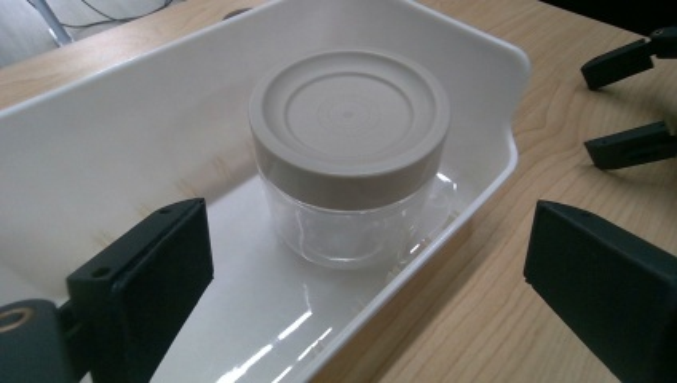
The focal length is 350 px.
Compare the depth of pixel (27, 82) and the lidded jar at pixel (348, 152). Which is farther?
pixel (27, 82)
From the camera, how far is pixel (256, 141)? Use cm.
12.8 cm
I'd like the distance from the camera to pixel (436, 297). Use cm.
18.1 cm
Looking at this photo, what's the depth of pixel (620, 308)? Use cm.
6.7 cm
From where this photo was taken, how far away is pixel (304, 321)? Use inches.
6.8 in
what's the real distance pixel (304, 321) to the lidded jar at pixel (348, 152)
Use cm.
9.6 cm
